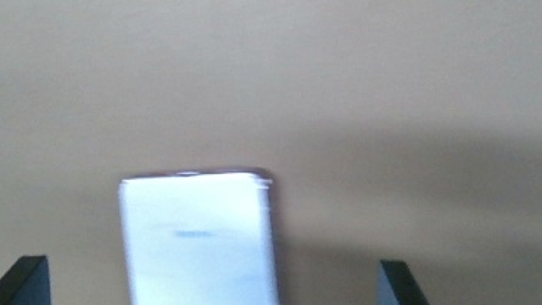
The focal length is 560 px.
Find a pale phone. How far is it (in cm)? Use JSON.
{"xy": [199, 235], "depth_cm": 27.0}
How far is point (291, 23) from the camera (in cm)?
27.3
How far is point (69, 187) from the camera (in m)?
0.300
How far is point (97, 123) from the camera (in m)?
0.296
